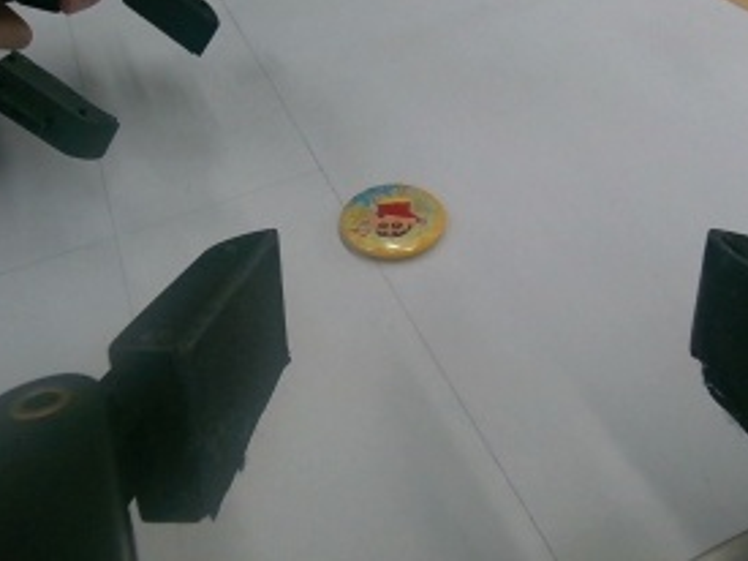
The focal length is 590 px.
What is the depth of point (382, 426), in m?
0.191
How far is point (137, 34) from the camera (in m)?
0.353
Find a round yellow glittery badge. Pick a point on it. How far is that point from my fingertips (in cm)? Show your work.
Where the fingertips would meet: at (483, 268), depth ≈ 11.2 cm
Round yellow glittery badge: at (393, 224), depth ≈ 24.2 cm
Ahead = object depth − fingertip depth = 24.2 − 11.2 = 13.0 cm
Right of the fingertips ≈ -2.7 cm
Down from the fingertips ≈ -1.0 cm
Distance = √(ahead² + right² + down²) = √(13.0² + (-2.7)² + (-1.0)²) = 13.3 cm
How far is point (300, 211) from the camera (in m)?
0.256
